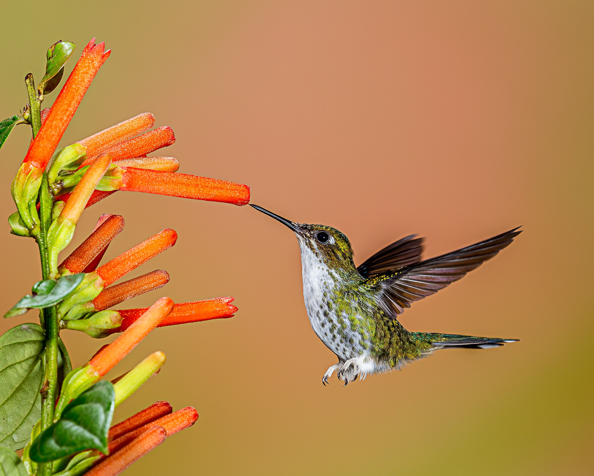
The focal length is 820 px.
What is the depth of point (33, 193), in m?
0.218
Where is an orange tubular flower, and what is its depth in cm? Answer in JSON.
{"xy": [66, 104], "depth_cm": 21.9}
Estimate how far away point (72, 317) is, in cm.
22.6
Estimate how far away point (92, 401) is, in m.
0.200
